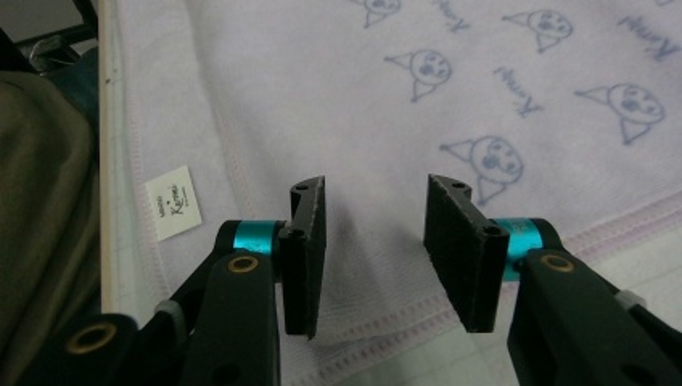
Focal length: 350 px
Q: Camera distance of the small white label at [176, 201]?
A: Maybe 17.3 centimeters.
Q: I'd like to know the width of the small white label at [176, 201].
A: I'd say 2.3 centimeters.
